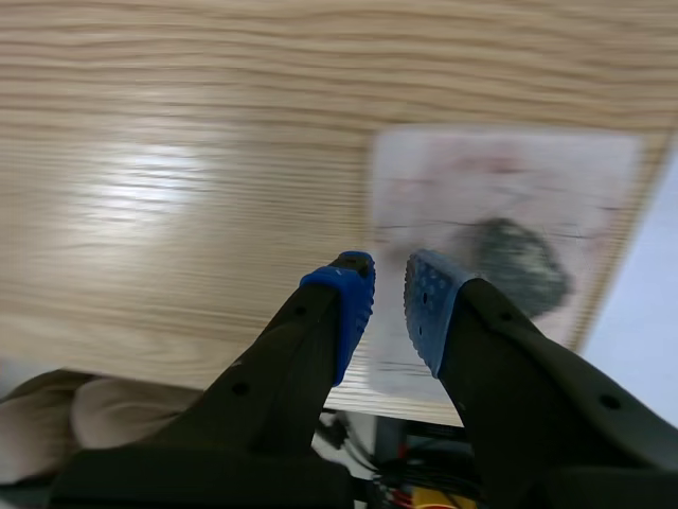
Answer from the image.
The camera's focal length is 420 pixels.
Please tell me whether the spot at x=228, y=116 or the spot at x=605, y=64 is farther from the camera.
1. the spot at x=605, y=64
2. the spot at x=228, y=116
=> 2
Where along the depth axis is the white rectangular streak plate at x=476, y=171, counting from the camera?
1. 49 mm
2. 97 mm
=> 2
Estimate the camera's range to the spot at x=639, y=285.
1. 255 mm
2. 121 mm
=> 2
What's the camera's distance to the spot at x=191, y=186?
1. 126 mm
2. 47 mm
3. 77 mm
=> 1
Nearer to camera: the spot at x=339, y=304, or the spot at x=540, y=125?
1. the spot at x=339, y=304
2. the spot at x=540, y=125
=> 2
i need the depth for the spot at x=359, y=193
1. 118 mm
2. 555 mm
3. 256 mm
4. 55 mm
=> 1
Estimate, in the real 3D scene, the distance from the white rectangular streak plate at x=476, y=171 to the spot at x=191, y=186.
1. 124 mm
2. 83 mm
=> 2
Using depth, how far is the spot at x=540, y=125 from the spot at x=339, y=304?
1. 287 mm
2. 179 mm
3. 70 mm
4. 112 mm
=> 3
